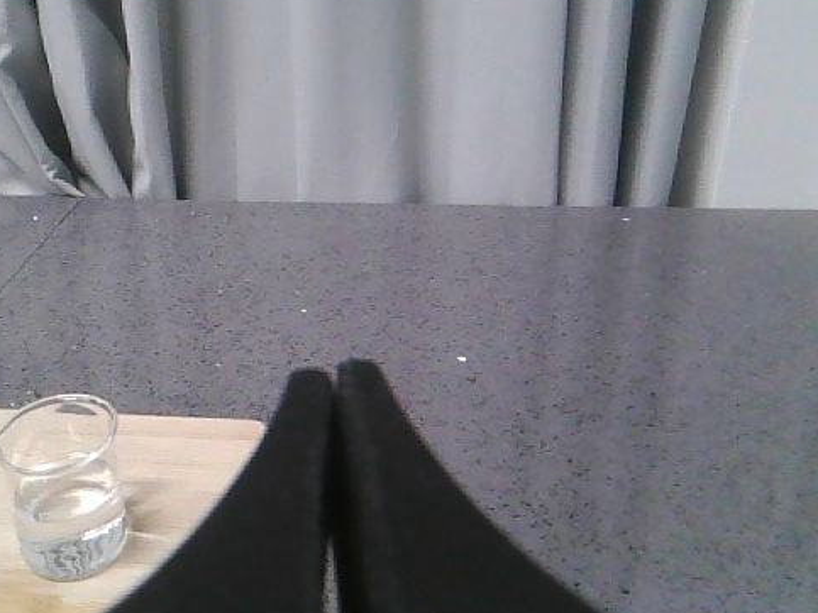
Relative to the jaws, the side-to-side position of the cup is 12.0 cm to the left.
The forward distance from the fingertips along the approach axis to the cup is 20.0 cm.
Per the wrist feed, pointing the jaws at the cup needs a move down.
